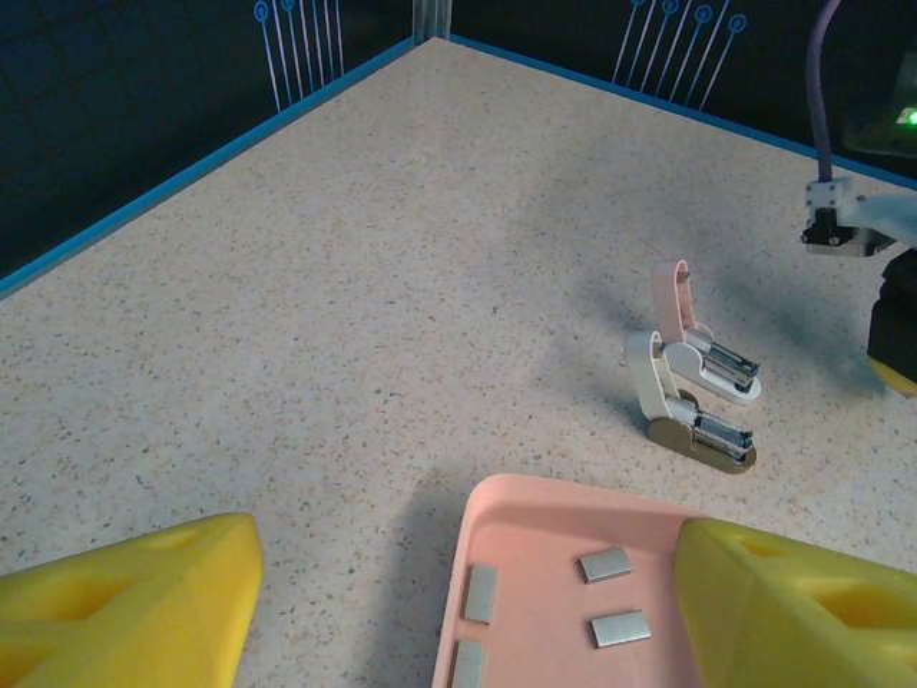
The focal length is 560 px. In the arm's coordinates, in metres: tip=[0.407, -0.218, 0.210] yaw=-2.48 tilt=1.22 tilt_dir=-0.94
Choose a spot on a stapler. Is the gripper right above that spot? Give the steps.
Stapler: pixel (689, 430)
Spot straight below the gripper: below the image
Gap right in the image ≈ 0.143 m
Gap up in the image ≈ 0.147 m
Image right, in the arm's axes = (cos(yaw), sin(yaw)) = (cos(-2.48), sin(-2.48)) = (-0.789, -0.614)
Image up, in the arm's axes = (-sin(yaw), cos(yaw)) = (0.614, -0.789)
Move = gap right × image right + gap up × image up = 0.143 × (-0.789, -0.614) + 0.147 × (0.614, -0.789) = (-0.023, -0.204) m
Target = tip + move = (0.407, -0.218) + (-0.023, -0.204) = (0.384, -0.422) m
Distance to move = √((-0.023)² + (-0.204)²) = 0.205 m
Lined up (within 0.02 m)? 0.205 ≥ 0.02, so no
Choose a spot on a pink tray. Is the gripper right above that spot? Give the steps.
Pink tray: pixel (530, 526)
Spot straight below the gripper: below the image
Gap right in the image ≈ 0.049 m
Gap up in the image ≈ 0.092 m
Image right, in the arm's axes = (cos(yaw), sin(yaw)) = (cos(-2.48), sin(-2.48)) = (-0.789, -0.614)
Image up, in the arm's axes = (-sin(yaw), cos(yaw)) = (0.614, -0.789)
Move = gap right × image right + gap up × image up = 0.049 × (-0.789, -0.614) + 0.092 × (0.614, -0.789) = (0.018, -0.103) m
Target = tip + move = (0.407, -0.218) + (0.018, -0.103) = (0.425, -0.321) m
Distance to move = √(0.018² + (-0.103)²) = 0.105 m
Lined up (within 0.02 m)? 0.105 ≥ 0.02, so no
